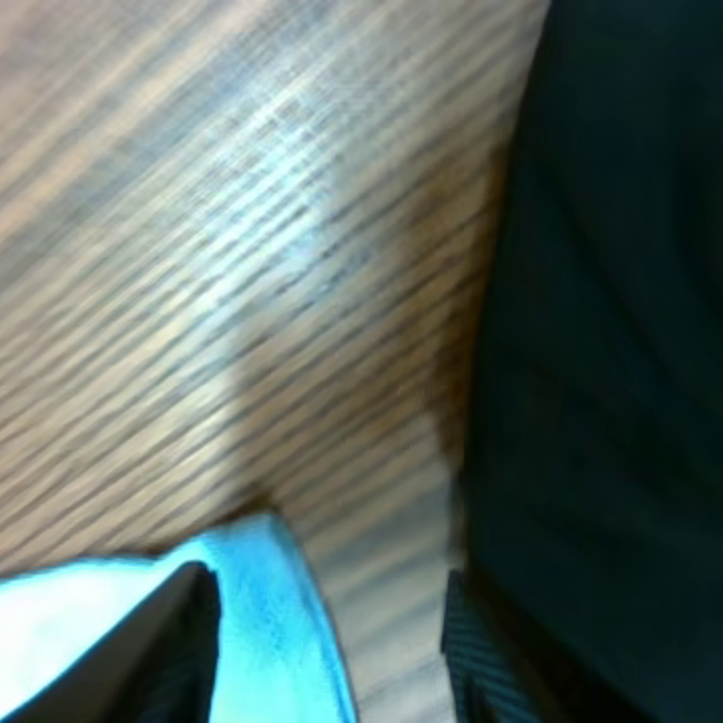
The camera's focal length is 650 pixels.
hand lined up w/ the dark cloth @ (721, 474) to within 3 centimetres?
No
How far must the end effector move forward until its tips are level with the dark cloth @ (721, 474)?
2.0 centimetres
